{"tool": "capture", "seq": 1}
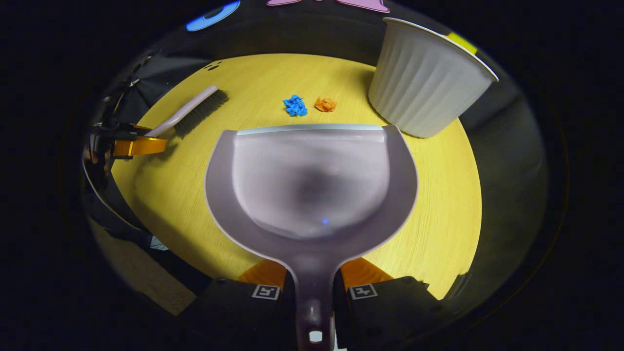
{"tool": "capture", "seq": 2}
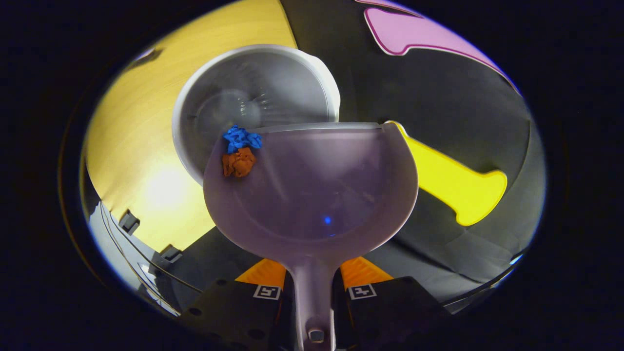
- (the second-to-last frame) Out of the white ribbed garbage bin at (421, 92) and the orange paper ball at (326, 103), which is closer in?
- The white ribbed garbage bin
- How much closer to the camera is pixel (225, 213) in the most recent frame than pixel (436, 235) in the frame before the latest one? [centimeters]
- 5cm
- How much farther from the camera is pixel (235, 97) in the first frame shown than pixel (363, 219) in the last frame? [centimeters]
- 12cm
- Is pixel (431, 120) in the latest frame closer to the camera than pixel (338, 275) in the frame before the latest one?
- No
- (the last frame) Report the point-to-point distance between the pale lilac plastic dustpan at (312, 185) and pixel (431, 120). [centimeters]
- Roughly 29cm
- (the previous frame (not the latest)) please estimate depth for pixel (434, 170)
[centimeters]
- Roughly 23cm
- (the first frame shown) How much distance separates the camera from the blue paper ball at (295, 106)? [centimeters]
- Roughly 24cm
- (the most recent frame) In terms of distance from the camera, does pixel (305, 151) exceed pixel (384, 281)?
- Yes
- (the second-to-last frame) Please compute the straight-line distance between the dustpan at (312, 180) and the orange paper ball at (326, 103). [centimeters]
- Roughly 18cm
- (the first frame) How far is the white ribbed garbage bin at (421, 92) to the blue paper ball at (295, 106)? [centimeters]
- Roughly 21cm
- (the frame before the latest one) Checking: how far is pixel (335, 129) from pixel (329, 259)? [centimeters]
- Roughly 15cm
